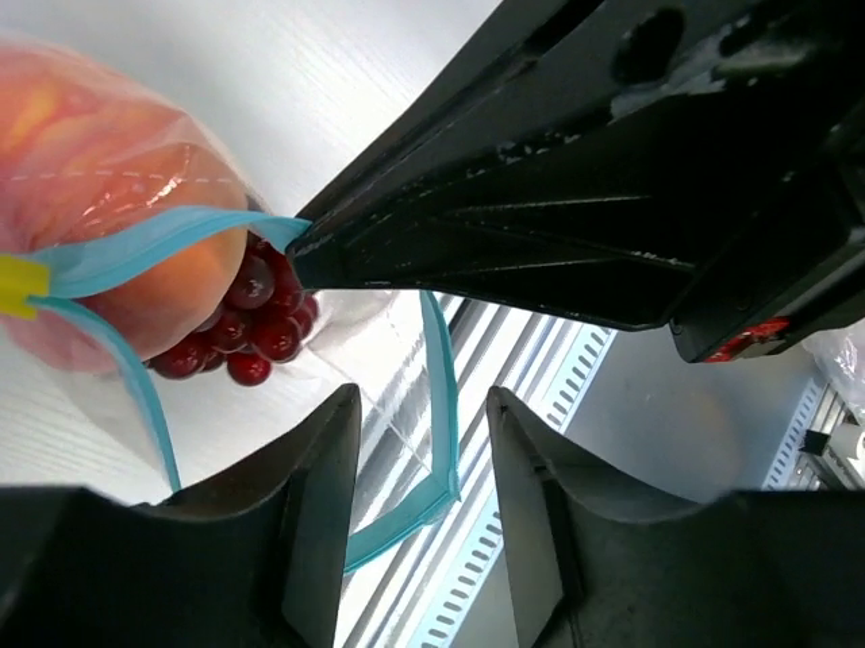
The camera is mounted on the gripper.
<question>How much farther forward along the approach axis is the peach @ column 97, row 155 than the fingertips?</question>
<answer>20 mm</answer>
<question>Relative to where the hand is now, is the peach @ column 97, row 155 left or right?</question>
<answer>Left</answer>
